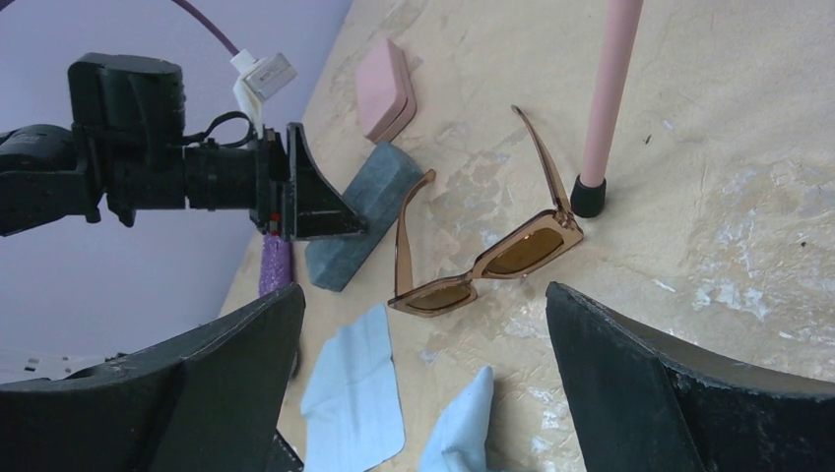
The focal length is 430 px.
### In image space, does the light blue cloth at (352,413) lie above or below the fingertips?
below

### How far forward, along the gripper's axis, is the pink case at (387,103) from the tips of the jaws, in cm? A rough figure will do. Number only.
35

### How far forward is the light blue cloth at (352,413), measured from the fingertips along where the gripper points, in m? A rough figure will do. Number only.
0.06

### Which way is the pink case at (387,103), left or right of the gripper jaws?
left

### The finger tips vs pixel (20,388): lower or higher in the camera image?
higher

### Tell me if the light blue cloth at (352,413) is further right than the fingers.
no

